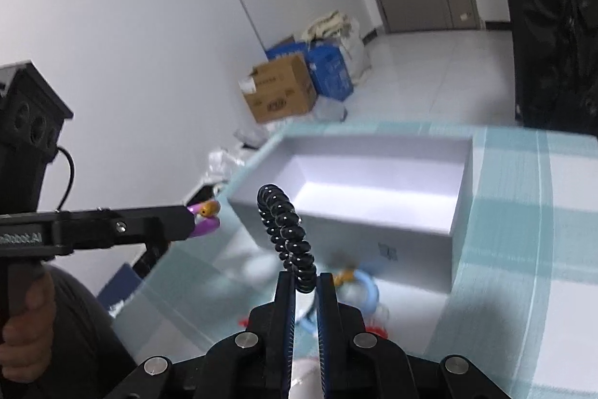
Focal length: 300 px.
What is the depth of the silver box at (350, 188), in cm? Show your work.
True size ≈ 11.5 cm
Edges: (336, 270), (360, 134)
Size in pixels = √((360 − 336)² + (270 − 134)²) = 138 px
Depth = focal length × true size ÷ size in pixels = 300 × 11.5 ÷ 138 = 25.0 cm
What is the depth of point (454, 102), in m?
1.105
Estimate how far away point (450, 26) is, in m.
1.852
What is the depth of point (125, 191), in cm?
92.3
